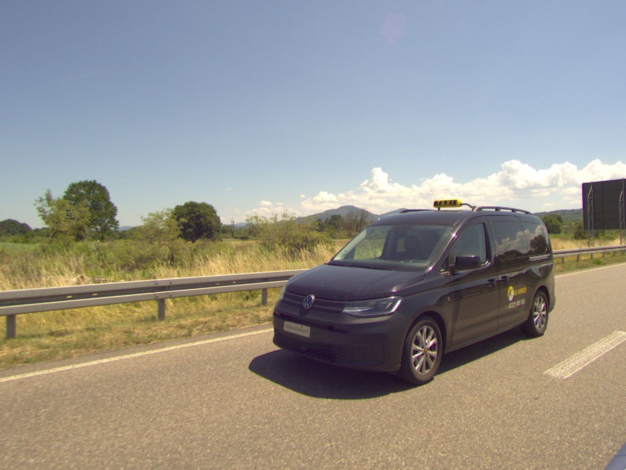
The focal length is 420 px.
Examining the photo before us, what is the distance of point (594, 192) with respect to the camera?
106 ft

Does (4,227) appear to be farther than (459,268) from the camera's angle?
Yes

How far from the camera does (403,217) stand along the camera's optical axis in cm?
613

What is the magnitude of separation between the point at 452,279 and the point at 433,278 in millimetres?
259

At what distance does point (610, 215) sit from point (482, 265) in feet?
109

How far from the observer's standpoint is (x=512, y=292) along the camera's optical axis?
5471mm

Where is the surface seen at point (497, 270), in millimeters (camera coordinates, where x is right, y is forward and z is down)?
(2266, 5266, 418)

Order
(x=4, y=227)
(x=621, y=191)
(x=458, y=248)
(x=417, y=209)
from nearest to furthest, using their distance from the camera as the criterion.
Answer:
(x=458, y=248) < (x=417, y=209) < (x=4, y=227) < (x=621, y=191)

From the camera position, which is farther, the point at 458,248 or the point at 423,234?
the point at 423,234

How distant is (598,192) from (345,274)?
3454cm

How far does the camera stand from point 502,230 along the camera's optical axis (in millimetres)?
5481

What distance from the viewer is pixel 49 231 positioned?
34.7 meters

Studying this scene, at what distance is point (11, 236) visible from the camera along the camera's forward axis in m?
26.3

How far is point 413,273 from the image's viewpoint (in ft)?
14.7

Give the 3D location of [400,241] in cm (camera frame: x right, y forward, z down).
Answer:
(135, 653, 10)

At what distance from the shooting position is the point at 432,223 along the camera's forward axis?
5514mm

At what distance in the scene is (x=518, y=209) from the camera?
627 cm

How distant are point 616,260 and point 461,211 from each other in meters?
19.5

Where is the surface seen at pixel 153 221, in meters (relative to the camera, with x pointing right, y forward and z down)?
(-10.52, 27.77, -0.88)

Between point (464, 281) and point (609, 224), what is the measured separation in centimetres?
3349

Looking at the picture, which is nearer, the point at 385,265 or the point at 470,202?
the point at 385,265

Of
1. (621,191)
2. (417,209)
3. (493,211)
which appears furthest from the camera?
(621,191)

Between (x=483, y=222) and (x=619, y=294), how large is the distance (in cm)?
712
